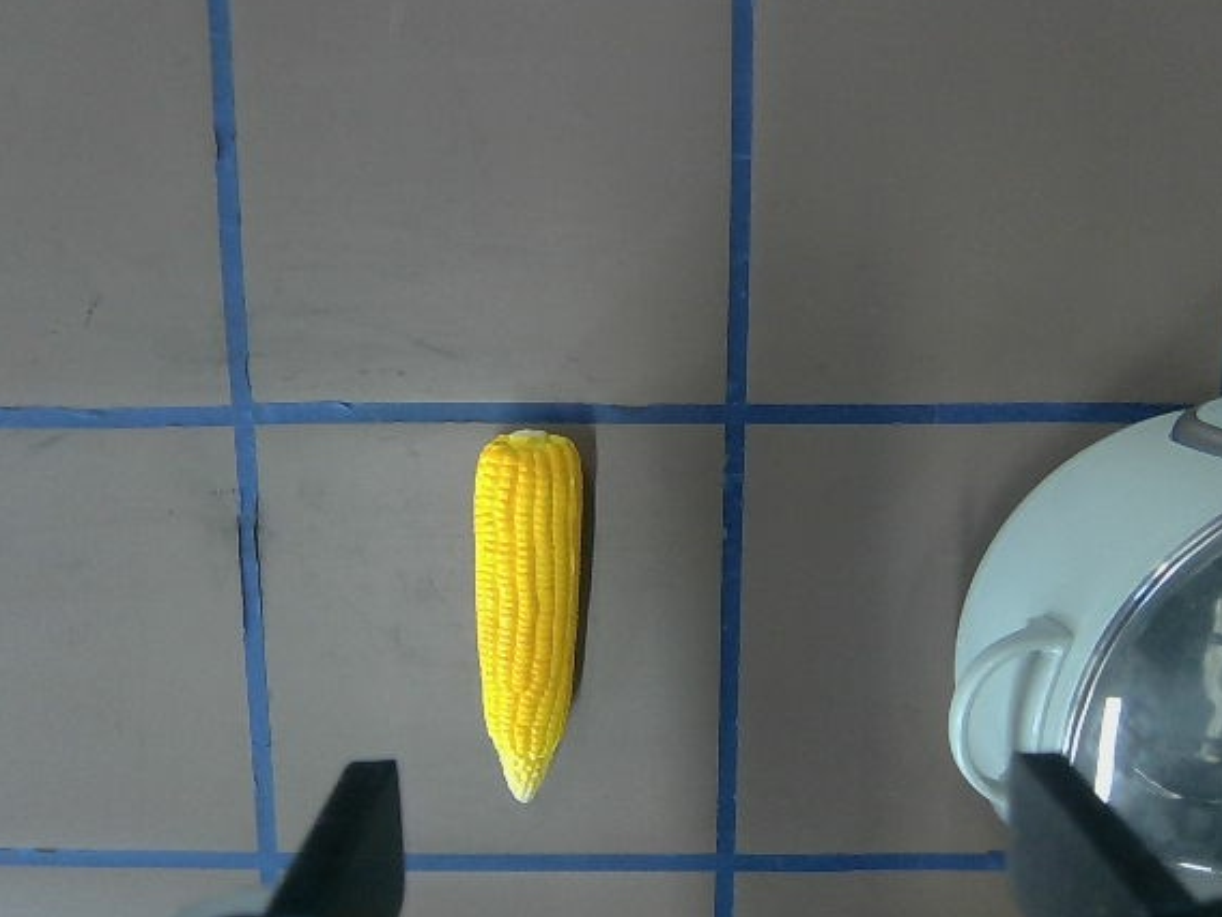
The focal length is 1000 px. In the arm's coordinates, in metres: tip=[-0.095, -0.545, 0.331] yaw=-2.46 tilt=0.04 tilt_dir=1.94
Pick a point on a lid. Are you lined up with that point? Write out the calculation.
Lid: pixel (1188, 704)
Going straight down, the gripper lands at: (653, 443)
Gap right in the picture ≈ 0.241 m
Gap up in the picture ≈ -0.114 m
Picture right, in the arm's axes = (cos(yaw), sin(yaw)) = (cos(-2.46), sin(-2.46)) = (-0.777, -0.630)
Picture up, in the arm's axes = (-sin(yaw), cos(yaw)) = (0.630, -0.777)
Move = gap right × picture right + gap up × picture up = 0.241 × (-0.777, -0.630) + (-0.114) × (0.630, -0.777) = (-0.259, -0.063) m
Goal = tip + move = (-0.095, -0.545) + (-0.259, -0.063) = (-0.354, -0.608) m
Distance to move = √((-0.259)² + (-0.063)²) = 0.267 m
Lined up (within 0.02 m)? 0.267 ≥ 0.02, so no
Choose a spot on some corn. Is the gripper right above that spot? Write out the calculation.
Corn: pixel (530, 483)
Going straight down, the gripper lands at: (653, 443)
Gap right in the picture ≈ -0.056 m
Gap up in the picture ≈ -0.010 m
Picture right, in the arm's axes = (cos(yaw), sin(yaw)) = (cos(-2.46), sin(-2.46)) = (-0.777, -0.630)
Picture up, in the arm's axes = (-sin(yaw), cos(yaw)) = (0.630, -0.777)
Move = gap right × picture right + gap up × picture up = -0.056 × (-0.777, -0.630) + (-0.010) × (0.630, -0.777) = (0.037, 0.043) m
Goal = tip + move = (-0.095, -0.545) + (0.037, 0.043) = (-0.058, -0.502) m
Distance to move = √(0.037² + 0.043²) = 0.057 m
Lined up (within 0.02 m)? 0.057 ≥ 0.02, so no
